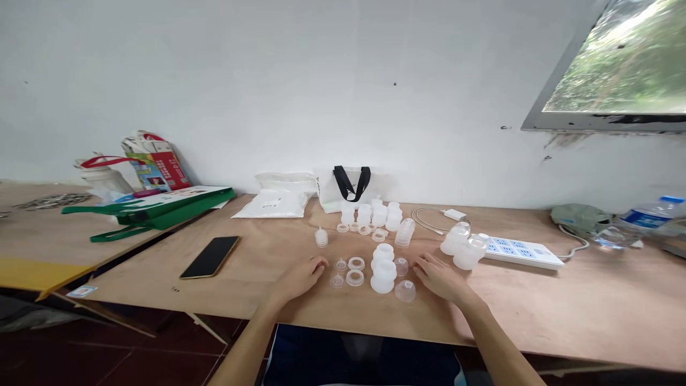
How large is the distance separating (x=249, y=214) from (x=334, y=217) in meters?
0.33

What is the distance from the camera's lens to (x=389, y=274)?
0.35 metres

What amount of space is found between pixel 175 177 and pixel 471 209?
136.1 centimetres

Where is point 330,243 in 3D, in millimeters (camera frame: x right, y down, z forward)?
(-54, 206, 541)

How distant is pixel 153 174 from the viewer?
731mm

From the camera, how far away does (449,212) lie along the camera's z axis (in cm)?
72.0

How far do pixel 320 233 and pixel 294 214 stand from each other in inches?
7.52

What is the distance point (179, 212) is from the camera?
2.124ft

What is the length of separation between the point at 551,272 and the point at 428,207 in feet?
1.40

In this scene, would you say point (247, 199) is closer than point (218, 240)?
No

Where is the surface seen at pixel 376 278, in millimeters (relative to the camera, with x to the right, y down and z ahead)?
(62, 237, 365)

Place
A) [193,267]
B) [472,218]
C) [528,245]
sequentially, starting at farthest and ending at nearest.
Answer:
1. [472,218]
2. [528,245]
3. [193,267]

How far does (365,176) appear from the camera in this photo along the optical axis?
605mm

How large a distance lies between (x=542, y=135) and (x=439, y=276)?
774 mm

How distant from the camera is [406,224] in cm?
50.4

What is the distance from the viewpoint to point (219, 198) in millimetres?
805

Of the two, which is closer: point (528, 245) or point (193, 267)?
point (193, 267)

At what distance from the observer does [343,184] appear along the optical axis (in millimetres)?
579

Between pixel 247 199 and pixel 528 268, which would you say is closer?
pixel 528 268

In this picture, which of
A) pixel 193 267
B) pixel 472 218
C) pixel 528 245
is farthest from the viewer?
pixel 472 218

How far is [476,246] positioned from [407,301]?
23.9 cm

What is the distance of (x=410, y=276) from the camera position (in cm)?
42.5

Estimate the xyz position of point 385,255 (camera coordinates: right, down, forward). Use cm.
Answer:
(8.3, 17.7, 37.9)
